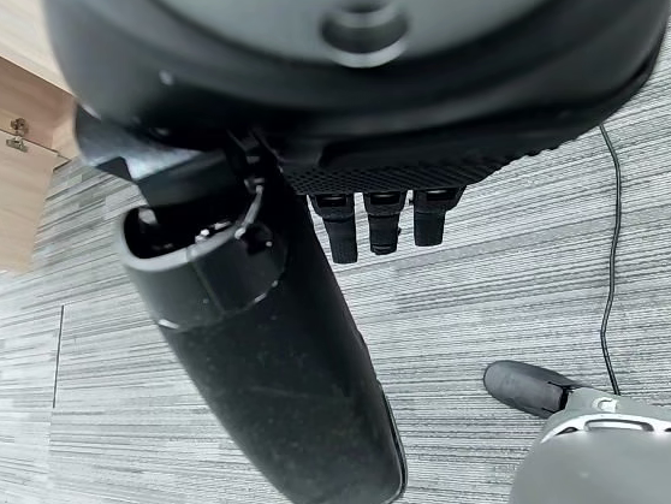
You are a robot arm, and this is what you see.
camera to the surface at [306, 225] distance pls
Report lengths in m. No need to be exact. 0.07 m
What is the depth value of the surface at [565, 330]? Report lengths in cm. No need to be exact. 54 cm
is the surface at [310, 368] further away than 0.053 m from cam yes
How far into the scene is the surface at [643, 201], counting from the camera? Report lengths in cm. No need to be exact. 53 cm
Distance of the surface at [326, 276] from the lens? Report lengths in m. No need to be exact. 0.07 m
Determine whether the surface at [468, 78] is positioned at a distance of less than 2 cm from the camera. no
